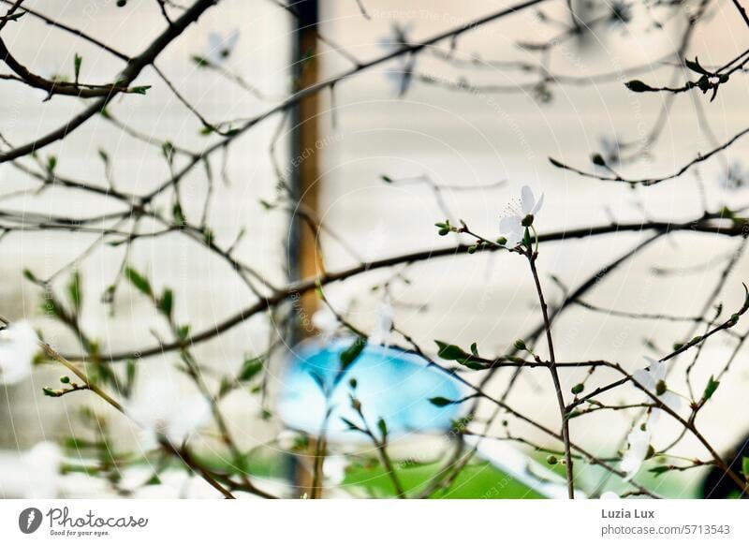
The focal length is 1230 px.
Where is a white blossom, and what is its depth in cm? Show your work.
Pixel: (166, 412)
Edges: (125, 405), (207, 419)
Size in the image = √((207 − 125)² + (419 − 405)²) = 83 px
True size ≈ 2.4 cm
Distance from the camera = focal length × true size / size in the image = 1230 × 2.4 / 83 = 35.6 cm
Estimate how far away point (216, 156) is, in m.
0.367
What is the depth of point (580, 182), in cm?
36.0
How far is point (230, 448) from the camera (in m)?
0.360
